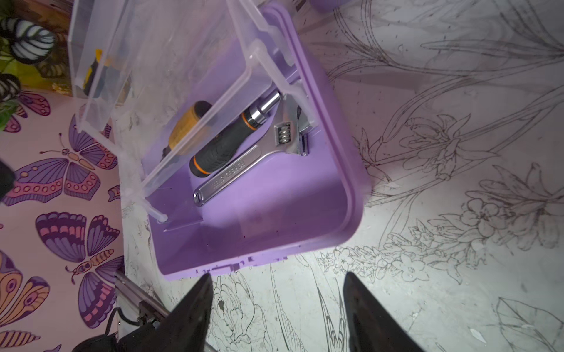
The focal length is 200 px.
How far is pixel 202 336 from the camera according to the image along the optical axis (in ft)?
0.275

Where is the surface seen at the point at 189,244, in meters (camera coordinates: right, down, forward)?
(-0.128, 0.098, 0.289)

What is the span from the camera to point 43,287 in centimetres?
50.4

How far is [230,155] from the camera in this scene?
25.4cm

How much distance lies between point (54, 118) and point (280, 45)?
722mm

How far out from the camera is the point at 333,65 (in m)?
0.180

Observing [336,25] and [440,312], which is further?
[336,25]

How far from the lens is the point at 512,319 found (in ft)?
0.396

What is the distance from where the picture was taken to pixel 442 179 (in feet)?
0.452

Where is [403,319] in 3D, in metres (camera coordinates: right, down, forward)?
(0.099, 0.108, 0.155)

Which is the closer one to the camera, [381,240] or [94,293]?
[381,240]

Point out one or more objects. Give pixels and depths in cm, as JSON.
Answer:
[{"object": "open lilac plastic toolbox", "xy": [275, 213], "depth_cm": 22.7}]

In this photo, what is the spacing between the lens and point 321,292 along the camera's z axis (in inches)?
7.72

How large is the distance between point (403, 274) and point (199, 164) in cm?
24.4

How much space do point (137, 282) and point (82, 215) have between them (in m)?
0.255

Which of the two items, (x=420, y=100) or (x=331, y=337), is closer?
(x=420, y=100)

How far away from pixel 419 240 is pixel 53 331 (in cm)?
85.3

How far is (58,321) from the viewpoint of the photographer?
52.3cm
